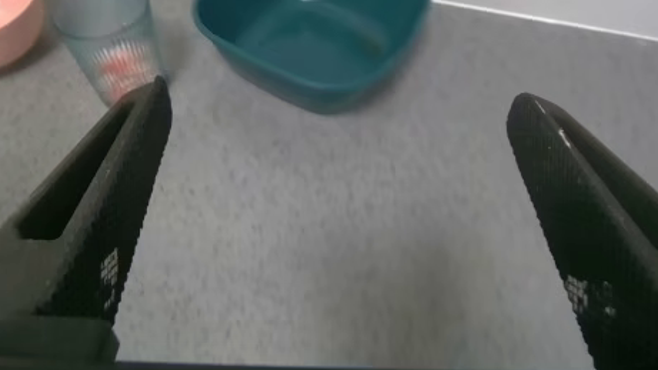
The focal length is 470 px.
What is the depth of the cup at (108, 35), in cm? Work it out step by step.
True size ≈ 7.7 cm
Opposite edges: (73, 56), (151, 10)
Apparent size = √((151 − 73)² + (56 − 10)²) = 91 px
Depth = focal length × true size / apparent size = 470 × 7.7 / 91 = 39.8 cm
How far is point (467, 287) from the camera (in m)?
0.376
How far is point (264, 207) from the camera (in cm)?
41.5
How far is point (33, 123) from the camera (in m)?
0.463
